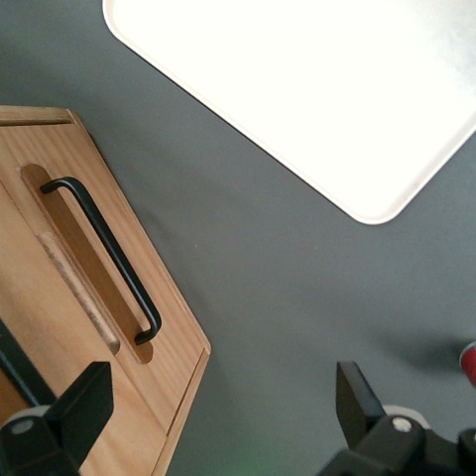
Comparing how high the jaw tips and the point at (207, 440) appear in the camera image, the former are higher.
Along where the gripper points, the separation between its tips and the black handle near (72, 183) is 18.3cm.
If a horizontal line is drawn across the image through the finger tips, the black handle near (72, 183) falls above it.
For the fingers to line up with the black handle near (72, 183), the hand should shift 13.8cm to the left.
